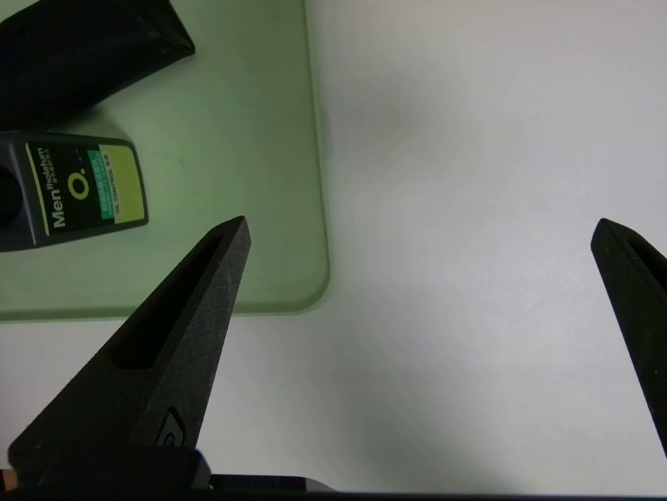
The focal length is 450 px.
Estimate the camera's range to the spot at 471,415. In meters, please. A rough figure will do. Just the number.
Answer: 0.33
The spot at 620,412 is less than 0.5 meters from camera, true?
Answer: yes
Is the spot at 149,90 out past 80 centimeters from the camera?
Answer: no
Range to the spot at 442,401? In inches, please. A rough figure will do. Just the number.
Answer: 13
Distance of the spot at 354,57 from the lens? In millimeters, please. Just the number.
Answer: 304
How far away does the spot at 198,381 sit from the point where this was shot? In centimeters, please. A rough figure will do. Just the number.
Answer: 9
